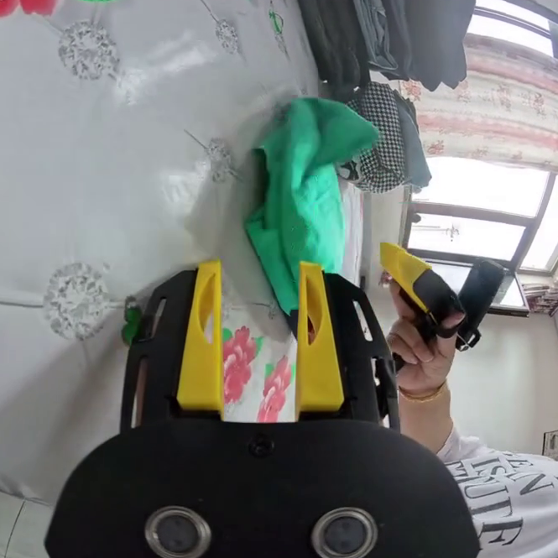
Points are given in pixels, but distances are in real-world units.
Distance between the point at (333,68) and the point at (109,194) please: 21.6 inches
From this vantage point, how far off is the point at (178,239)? 5.4 inches
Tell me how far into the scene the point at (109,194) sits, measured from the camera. 3.5 inches
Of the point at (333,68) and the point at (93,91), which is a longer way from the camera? The point at (333,68)
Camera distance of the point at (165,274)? 5.1 inches
